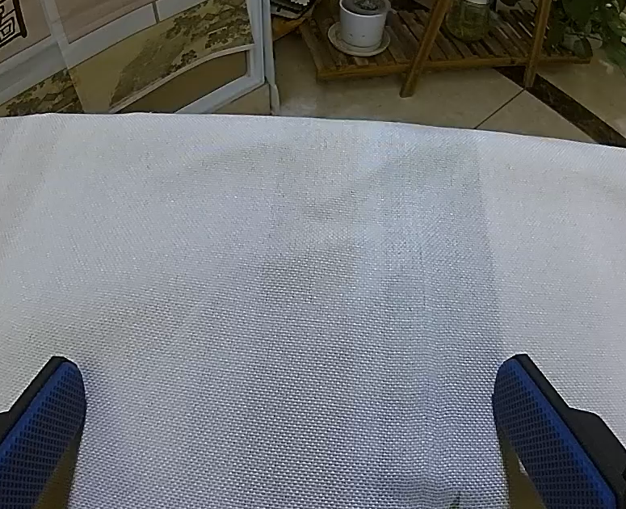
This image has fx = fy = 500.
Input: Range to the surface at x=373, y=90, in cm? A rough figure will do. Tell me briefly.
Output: The surface at x=373, y=90 has a depth from the camera of 109 centimeters.
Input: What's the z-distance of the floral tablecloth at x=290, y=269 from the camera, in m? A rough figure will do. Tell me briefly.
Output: The floral tablecloth at x=290, y=269 has a depth from the camera of 0.13 meters.
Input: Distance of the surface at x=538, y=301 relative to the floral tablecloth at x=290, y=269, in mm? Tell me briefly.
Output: The straight-line distance between the floral tablecloth at x=290, y=269 and the surface at x=538, y=301 is 69 millimeters.
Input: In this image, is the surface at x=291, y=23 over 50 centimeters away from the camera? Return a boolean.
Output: true
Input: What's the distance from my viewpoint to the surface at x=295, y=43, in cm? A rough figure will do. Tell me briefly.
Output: The depth of the surface at x=295, y=43 is 115 centimeters.
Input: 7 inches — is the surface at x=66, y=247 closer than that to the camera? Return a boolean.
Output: true
